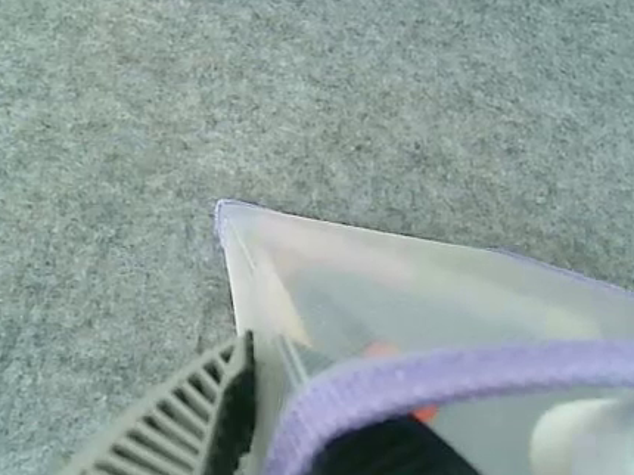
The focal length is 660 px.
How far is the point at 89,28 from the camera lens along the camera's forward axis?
313mm

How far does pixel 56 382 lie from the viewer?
0.256 m

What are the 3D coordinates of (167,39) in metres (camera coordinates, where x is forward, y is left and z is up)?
(0.321, 0.072, 0.095)

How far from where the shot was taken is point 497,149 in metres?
0.341

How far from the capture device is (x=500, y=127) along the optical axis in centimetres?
34.7

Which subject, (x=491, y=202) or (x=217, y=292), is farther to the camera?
(x=491, y=202)

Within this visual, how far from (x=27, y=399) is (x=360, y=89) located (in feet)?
0.679

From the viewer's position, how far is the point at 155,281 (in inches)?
10.95

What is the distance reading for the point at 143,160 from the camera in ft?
0.971

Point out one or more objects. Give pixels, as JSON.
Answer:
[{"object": "purple rim band", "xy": [460, 375]}]

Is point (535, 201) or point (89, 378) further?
point (535, 201)

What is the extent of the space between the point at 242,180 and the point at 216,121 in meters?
0.032

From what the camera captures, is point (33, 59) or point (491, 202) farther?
point (491, 202)

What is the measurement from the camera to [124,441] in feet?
0.324

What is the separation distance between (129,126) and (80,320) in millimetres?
91

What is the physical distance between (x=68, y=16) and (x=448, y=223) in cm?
20.4

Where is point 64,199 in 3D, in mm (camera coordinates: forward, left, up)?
(282, 107, 16)

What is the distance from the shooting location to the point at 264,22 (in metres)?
0.337
